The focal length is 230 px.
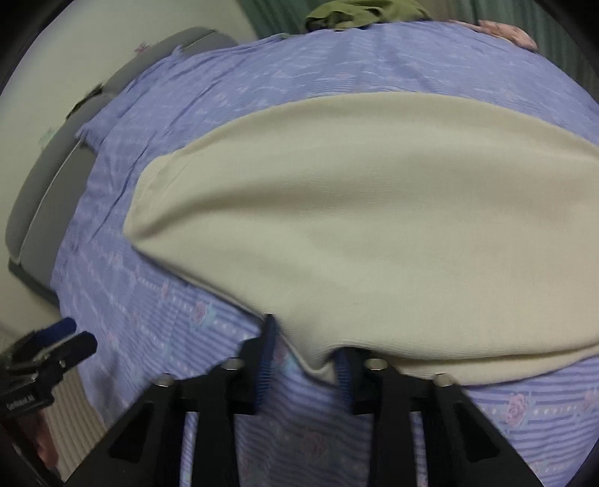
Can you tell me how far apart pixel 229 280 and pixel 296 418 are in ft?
0.355

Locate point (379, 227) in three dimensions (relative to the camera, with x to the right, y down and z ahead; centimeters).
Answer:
(4.9, -1.9, 14.0)

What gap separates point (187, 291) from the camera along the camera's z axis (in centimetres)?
20.5

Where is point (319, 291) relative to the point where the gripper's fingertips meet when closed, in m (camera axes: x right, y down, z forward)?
(0.009, -0.017, 0.005)

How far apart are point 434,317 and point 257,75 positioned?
57.1 cm

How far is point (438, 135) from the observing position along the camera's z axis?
15.0 cm

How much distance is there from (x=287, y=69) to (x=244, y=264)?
1.447 feet

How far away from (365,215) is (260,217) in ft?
0.261

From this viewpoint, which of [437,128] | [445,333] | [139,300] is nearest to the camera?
[445,333]

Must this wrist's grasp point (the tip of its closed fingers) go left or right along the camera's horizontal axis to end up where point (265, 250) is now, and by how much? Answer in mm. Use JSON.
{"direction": "left", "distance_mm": 27}

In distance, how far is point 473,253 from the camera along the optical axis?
11.3 cm

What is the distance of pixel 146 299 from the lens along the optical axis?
0.231m

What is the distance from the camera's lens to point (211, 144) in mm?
260

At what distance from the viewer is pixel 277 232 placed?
0.165 meters

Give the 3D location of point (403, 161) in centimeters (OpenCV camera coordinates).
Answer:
(7.4, -7.0, 14.6)

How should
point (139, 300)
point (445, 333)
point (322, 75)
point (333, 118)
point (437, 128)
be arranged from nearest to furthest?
point (445, 333)
point (437, 128)
point (333, 118)
point (139, 300)
point (322, 75)

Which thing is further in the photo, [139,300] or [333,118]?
[139,300]

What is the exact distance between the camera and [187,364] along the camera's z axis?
0.545 ft

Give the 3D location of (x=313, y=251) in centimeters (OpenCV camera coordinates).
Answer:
(0.7, -0.4, 15.0)

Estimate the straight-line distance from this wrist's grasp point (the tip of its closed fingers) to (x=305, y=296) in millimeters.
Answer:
15

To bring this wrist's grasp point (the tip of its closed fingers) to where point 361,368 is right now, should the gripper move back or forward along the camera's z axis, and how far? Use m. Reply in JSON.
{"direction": "back", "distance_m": 0.046}

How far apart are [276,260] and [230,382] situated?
9.5 cm

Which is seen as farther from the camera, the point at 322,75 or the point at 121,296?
the point at 322,75

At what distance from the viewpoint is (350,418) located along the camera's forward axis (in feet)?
0.358

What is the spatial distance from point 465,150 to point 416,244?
95mm

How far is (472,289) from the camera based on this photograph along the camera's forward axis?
102 millimetres
